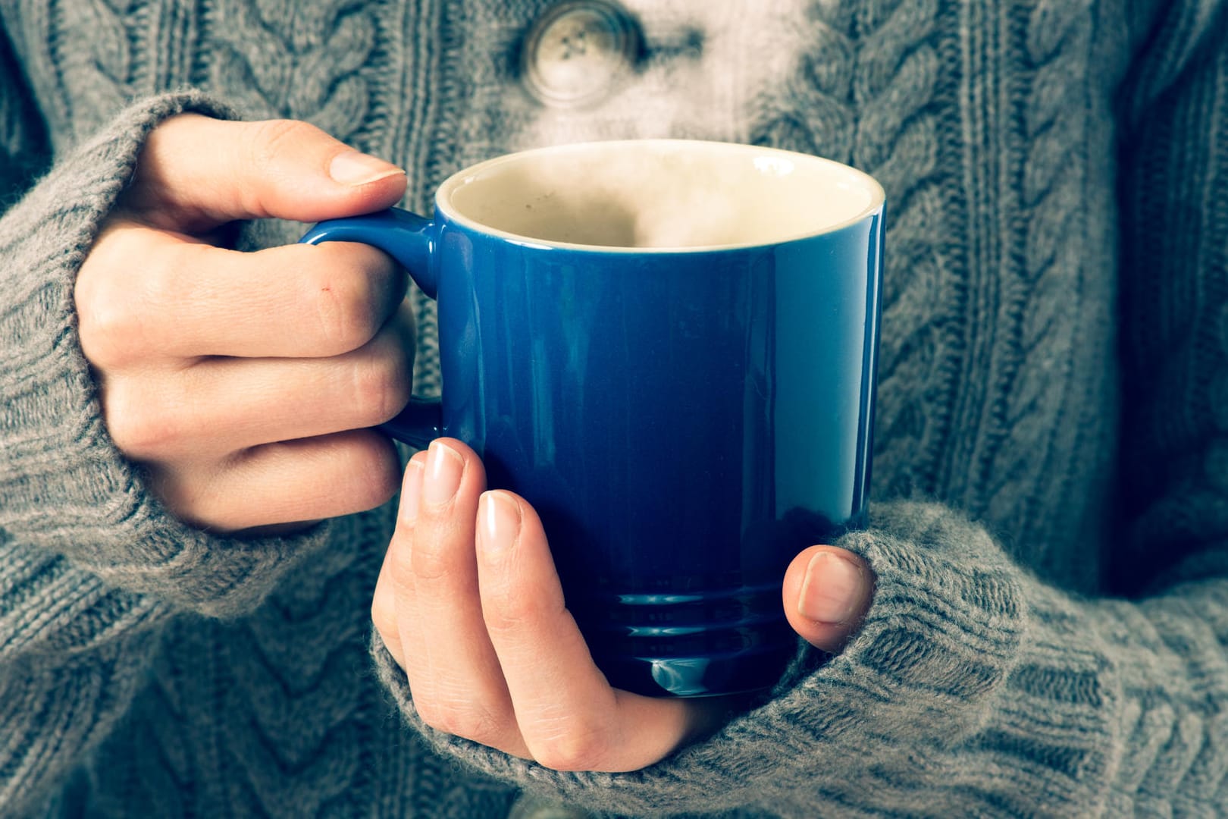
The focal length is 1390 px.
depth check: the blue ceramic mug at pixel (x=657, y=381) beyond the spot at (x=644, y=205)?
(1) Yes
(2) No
2
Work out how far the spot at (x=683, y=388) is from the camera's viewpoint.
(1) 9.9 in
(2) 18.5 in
1
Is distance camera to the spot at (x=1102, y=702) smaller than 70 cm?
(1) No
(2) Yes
2
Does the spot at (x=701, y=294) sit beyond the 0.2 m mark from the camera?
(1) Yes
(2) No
1
